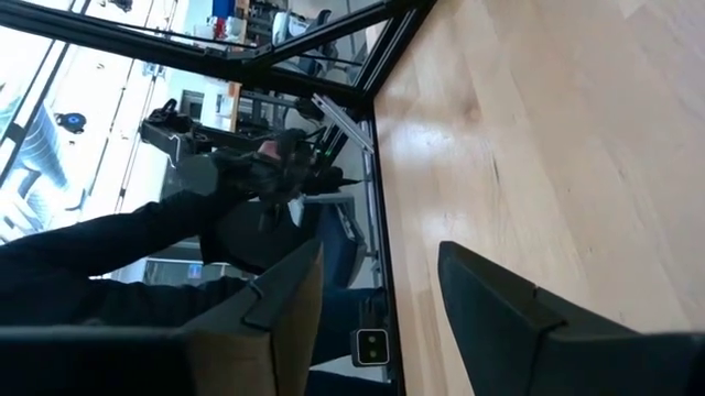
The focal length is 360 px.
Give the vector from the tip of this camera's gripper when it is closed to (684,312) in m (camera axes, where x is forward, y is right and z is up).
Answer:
(0.086, 0.172, -0.045)

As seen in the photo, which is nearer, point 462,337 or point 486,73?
point 462,337

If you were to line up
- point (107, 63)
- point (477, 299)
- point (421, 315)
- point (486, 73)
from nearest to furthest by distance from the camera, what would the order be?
point (477, 299) → point (486, 73) → point (421, 315) → point (107, 63)

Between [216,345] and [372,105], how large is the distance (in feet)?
2.125

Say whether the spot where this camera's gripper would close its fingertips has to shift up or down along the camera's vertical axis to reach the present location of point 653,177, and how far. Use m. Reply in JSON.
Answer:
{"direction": "up", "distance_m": 0.031}

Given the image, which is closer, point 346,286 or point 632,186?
point 632,186

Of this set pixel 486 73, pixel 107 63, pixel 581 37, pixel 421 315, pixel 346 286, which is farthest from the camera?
pixel 107 63

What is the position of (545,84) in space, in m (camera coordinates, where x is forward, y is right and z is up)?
(0.301, 0.164, 0.096)

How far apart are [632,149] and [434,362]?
11.08 inches

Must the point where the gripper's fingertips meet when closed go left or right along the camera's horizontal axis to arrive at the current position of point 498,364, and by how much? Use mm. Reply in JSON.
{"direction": "right", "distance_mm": 19}

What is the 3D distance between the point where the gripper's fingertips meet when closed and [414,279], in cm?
35.7

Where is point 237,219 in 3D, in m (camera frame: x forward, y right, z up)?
(1.700, -0.544, -0.103)

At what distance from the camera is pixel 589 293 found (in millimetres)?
244

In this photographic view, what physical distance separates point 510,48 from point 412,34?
232 mm

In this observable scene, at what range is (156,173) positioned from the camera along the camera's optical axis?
3.749 meters

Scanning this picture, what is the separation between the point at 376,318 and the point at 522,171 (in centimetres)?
28.5

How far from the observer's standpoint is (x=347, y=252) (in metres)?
1.694

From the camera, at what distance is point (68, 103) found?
356.9cm

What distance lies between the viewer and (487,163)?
355 mm

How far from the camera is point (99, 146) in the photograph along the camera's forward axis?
3643mm

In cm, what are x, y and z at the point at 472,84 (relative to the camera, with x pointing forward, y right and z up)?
(39.4, 13.3, 12.6)

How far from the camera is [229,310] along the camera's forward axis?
6.4cm

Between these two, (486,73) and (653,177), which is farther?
(486,73)

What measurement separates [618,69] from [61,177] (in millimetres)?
4490

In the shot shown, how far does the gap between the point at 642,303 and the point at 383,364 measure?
31.4 cm

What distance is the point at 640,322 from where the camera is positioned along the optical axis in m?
0.213

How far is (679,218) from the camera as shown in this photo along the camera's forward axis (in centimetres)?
20.2
